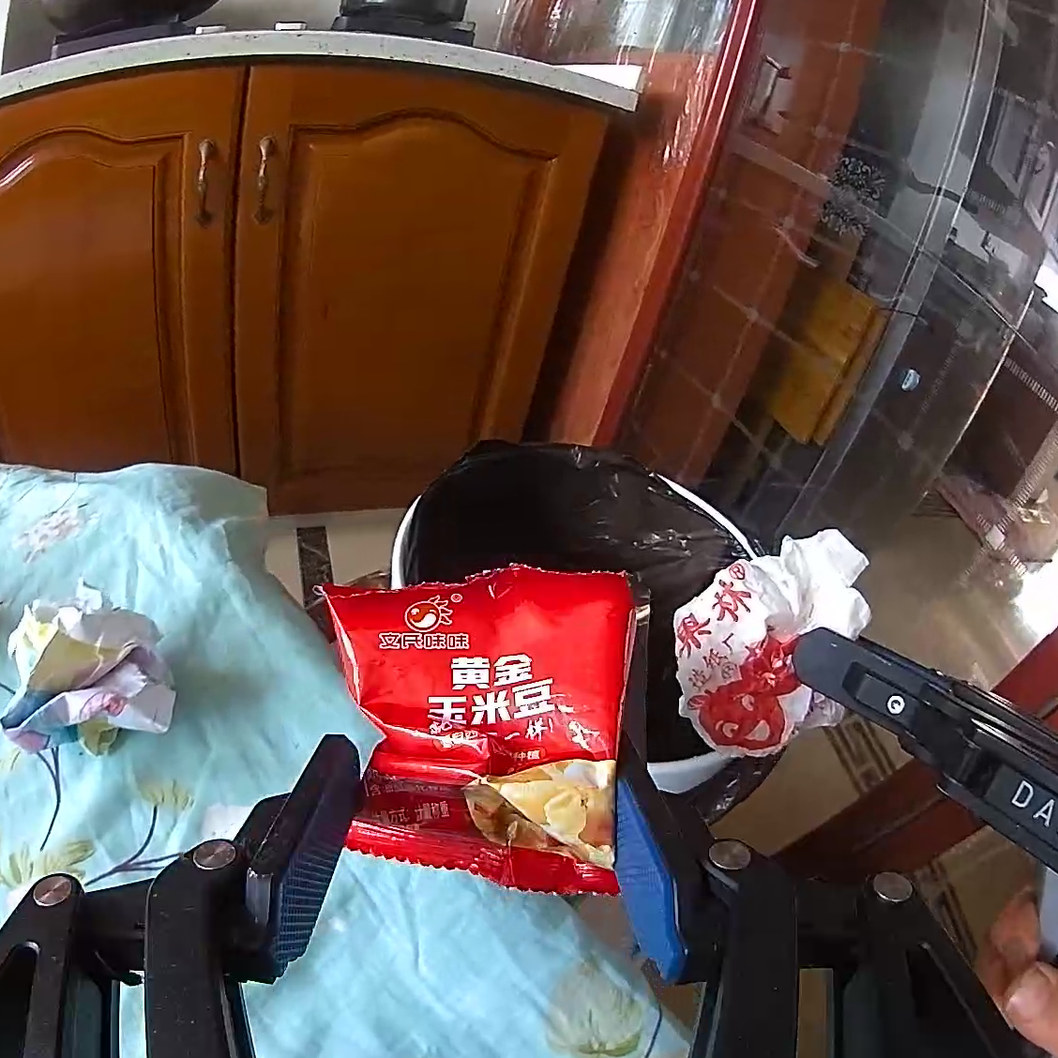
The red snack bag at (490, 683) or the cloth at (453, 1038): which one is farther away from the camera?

The cloth, it's more distant.

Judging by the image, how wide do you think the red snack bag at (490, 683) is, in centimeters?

5 cm

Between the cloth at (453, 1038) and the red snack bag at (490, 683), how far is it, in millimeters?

They're about 129 mm apart.

